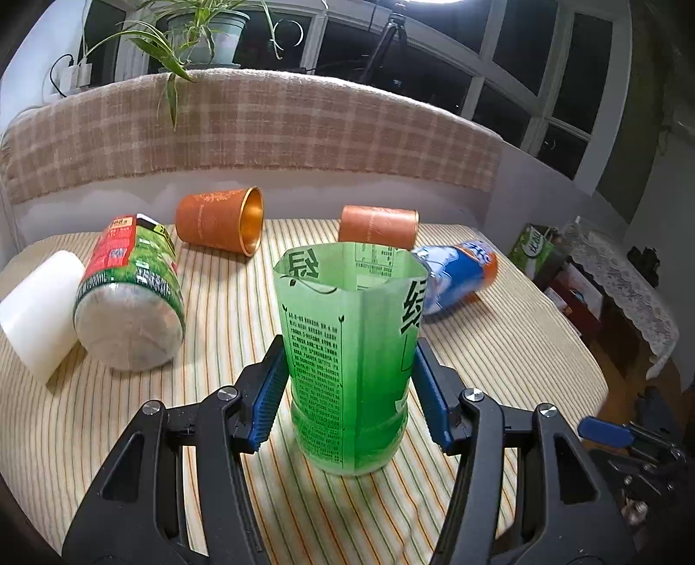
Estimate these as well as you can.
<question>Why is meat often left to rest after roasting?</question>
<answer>Resting lets the juices settle back through the meat so that less runs out when it is cut.</answer>
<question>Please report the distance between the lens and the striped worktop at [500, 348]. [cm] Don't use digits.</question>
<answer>Twenty-five centimetres.</answer>
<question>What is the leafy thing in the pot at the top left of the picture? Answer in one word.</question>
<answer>Plant</answer>
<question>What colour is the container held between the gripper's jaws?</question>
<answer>Translucent green</answer>
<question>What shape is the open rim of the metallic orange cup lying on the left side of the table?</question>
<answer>Round</answer>
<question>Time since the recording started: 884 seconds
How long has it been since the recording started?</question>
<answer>884 seconds</answer>
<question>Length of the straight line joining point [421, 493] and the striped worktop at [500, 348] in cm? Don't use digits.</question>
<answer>Eighteen centimetres.</answer>
